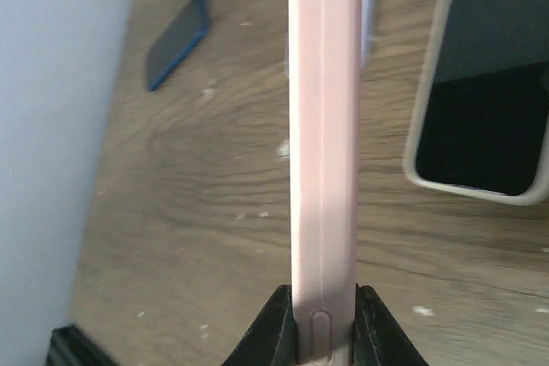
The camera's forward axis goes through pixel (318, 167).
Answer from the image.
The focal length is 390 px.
Operator: Taking the point where the gripper's fingers meet when closed as the origin, give the x, y, z location of the white-rimmed phone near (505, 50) in millimeters along the camera axes, x right, y down, z forward.
Robot: (95, -95, 104)
